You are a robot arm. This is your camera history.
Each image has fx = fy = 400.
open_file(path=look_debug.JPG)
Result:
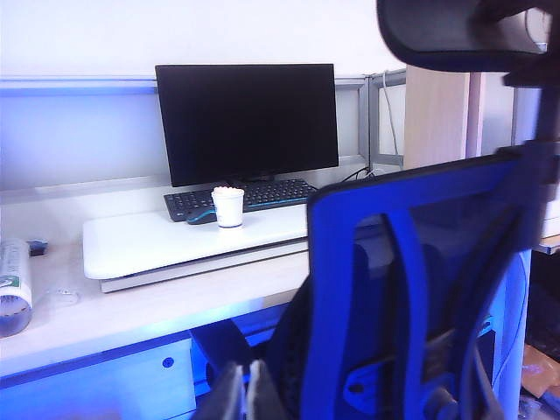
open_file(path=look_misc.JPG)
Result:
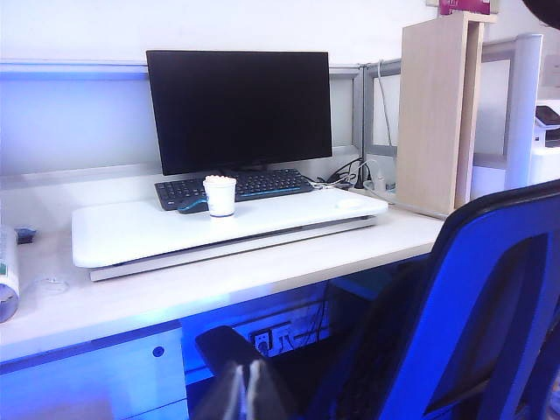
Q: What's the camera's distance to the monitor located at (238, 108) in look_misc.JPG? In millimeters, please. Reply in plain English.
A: The range from the camera to the monitor located at (238, 108) in look_misc.JPG is 1201 mm.
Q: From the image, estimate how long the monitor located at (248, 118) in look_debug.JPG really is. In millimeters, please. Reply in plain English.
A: The span of the monitor located at (248, 118) in look_debug.JPG along its longest direction is 547 mm.
